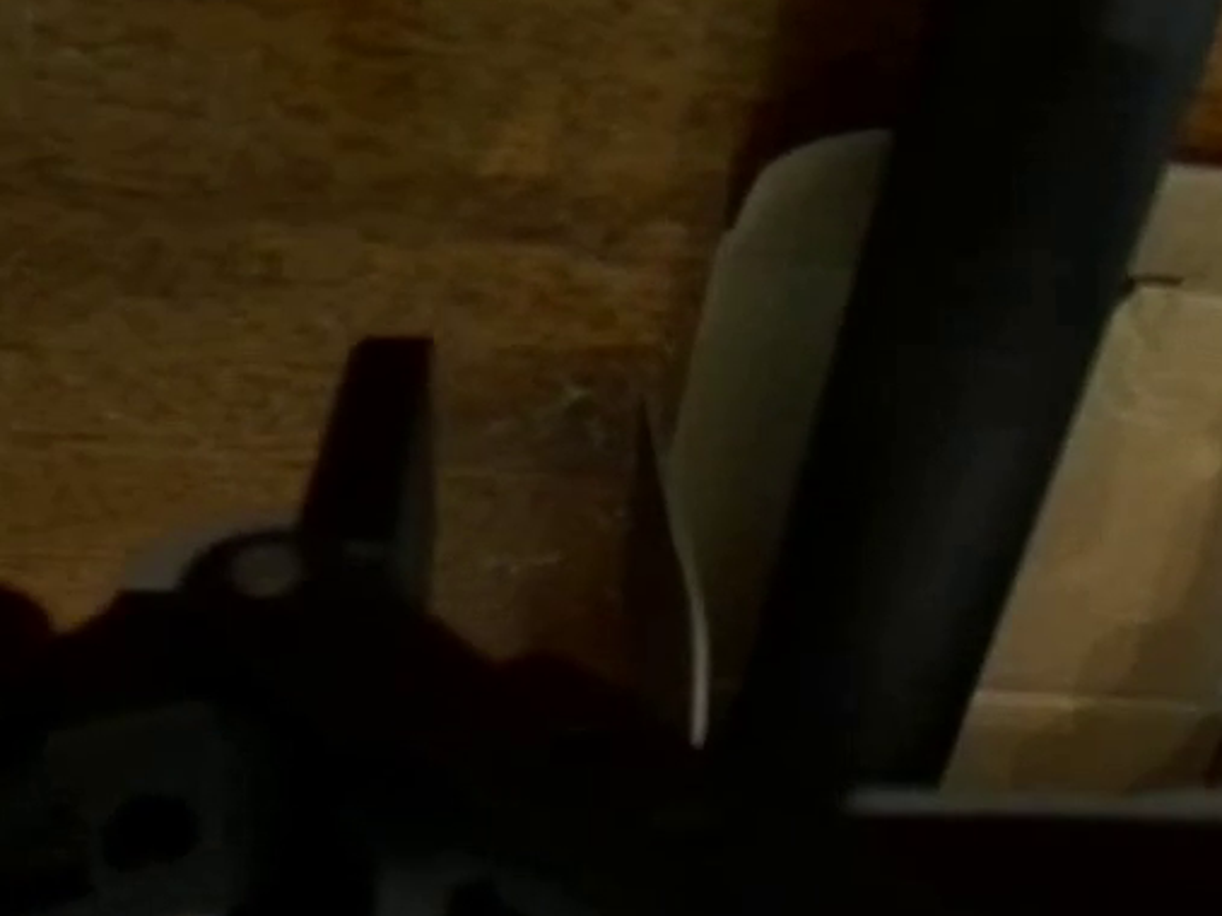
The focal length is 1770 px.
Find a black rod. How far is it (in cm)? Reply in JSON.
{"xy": [1020, 235], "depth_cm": 16.3}
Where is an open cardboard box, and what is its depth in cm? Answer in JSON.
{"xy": [1155, 478], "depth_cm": 21.9}
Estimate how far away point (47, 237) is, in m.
0.19
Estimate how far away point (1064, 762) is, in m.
0.24
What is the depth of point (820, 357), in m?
0.20
